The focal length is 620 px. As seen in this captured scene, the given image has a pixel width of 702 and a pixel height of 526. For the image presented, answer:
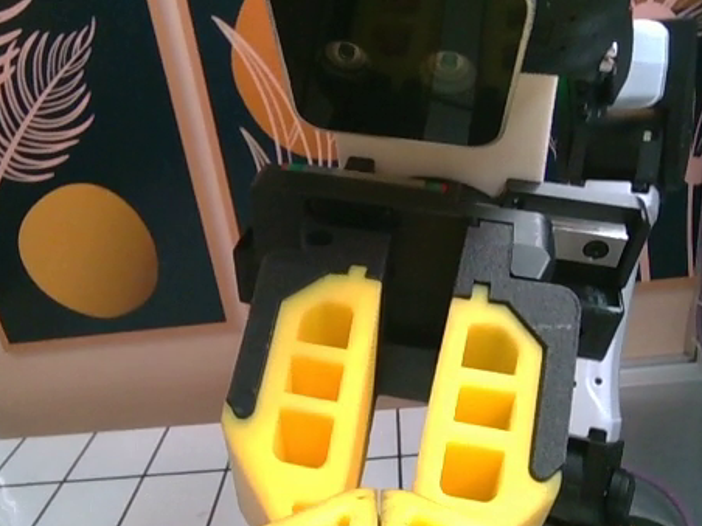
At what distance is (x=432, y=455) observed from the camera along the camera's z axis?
110mm

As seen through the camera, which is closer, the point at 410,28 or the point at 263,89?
the point at 410,28

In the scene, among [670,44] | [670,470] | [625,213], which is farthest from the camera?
[670,470]

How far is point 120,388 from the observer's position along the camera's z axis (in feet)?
2.801

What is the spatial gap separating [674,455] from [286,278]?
63.2cm

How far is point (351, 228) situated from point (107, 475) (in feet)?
2.264

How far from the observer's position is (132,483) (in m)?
0.698

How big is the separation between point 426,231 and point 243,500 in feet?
0.234

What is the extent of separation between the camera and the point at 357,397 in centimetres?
11.7

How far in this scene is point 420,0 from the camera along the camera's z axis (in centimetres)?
10.0

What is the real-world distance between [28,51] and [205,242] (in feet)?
0.934

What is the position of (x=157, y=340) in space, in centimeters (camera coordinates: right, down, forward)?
(-26.0, 10.5, 82.6)

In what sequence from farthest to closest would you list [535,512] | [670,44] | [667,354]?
[667,354] → [670,44] → [535,512]

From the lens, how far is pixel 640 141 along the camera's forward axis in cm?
44.7

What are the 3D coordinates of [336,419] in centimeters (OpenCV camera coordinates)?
(-0.3, 3.0, 11.5)

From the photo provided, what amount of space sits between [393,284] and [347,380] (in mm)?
42

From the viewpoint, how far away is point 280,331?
4.96 inches

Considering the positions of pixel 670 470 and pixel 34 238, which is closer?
pixel 670 470

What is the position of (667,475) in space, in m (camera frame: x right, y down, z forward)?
(0.317, 0.213, 0.593)

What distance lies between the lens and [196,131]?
724mm

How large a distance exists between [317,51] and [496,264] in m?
0.057

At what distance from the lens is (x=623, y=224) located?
14.9 centimetres

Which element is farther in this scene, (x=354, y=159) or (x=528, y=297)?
(x=354, y=159)
